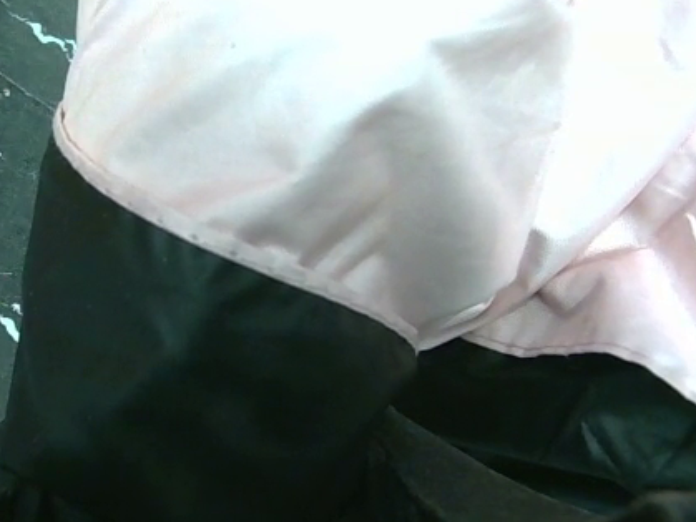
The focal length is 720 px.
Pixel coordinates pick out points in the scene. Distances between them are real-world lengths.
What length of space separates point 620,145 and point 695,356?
0.042m

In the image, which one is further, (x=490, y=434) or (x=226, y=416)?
(x=490, y=434)

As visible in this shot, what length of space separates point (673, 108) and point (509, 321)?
0.042 meters

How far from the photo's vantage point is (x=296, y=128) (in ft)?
0.242

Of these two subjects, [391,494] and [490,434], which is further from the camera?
[490,434]

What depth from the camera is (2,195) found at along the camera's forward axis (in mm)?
138

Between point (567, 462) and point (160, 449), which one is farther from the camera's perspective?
point (567, 462)

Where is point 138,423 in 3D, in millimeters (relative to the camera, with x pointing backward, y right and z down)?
(-73, -22, 17)

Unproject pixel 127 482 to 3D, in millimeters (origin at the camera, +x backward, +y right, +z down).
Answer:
(-75, -24, 24)

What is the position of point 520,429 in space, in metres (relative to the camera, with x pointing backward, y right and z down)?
(-0.139, 0.031, 0.031)

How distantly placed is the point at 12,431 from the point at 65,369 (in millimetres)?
13

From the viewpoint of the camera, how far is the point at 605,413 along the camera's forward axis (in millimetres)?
139

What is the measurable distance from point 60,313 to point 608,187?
0.258ft

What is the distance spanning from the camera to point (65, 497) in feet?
0.253

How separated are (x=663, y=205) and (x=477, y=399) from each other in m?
0.046

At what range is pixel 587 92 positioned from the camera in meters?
0.111

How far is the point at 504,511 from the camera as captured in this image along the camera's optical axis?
0.238 feet

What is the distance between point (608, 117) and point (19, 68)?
105 millimetres

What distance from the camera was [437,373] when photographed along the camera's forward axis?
13.8 cm

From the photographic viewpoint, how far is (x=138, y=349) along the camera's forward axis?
2.86 inches

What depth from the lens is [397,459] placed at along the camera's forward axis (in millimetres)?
91
